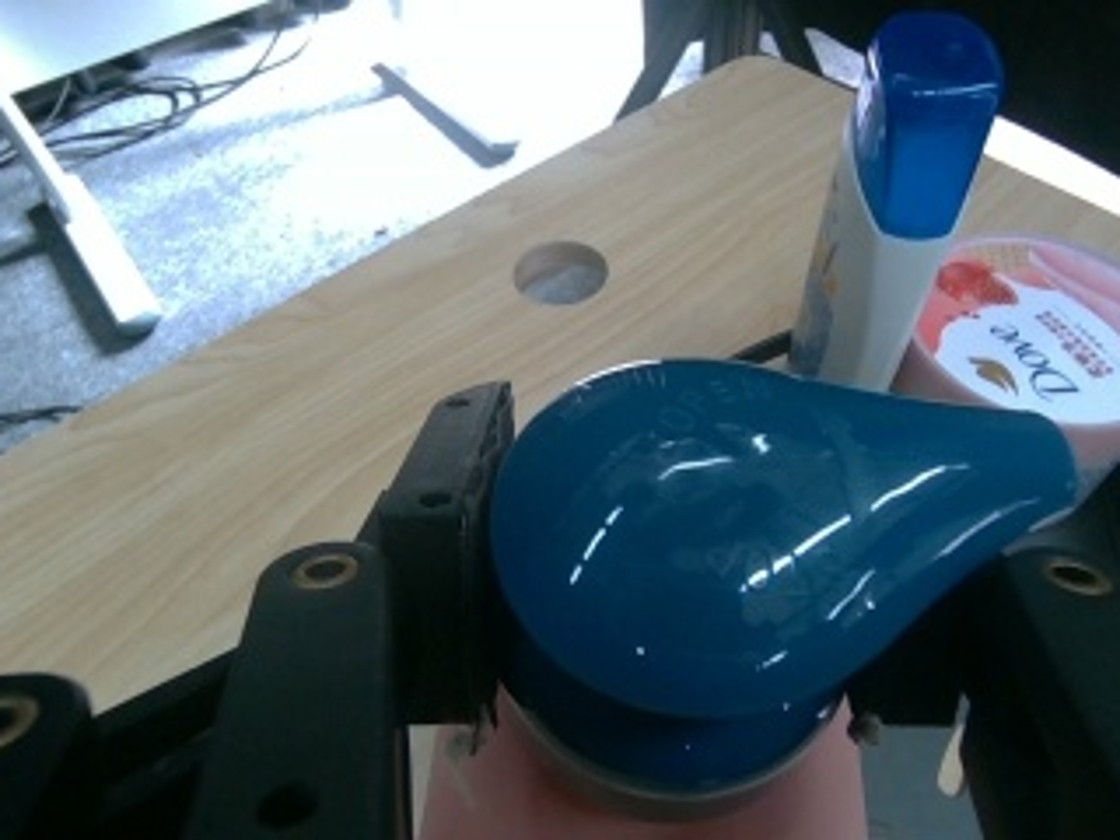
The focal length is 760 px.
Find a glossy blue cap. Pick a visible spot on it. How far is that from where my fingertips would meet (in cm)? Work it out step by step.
Where the fingertips would meet: pixel (649, 471), depth ≈ 11.4 cm
Glossy blue cap: pixel (932, 78), depth ≈ 19.1 cm
Ahead = object depth - fingertip depth = 19.1 - 11.4 = 7.7 cm
Right of the fingertips ≈ 7.8 cm
Down from the fingertips ≈ -9.4 cm
Distance = √(ahead² + right² + down²) = √(7.7² + 7.8² + (-9.4)²) = 14.4 cm
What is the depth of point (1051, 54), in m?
1.110
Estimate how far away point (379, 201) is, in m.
1.431
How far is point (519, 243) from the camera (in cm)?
41.8
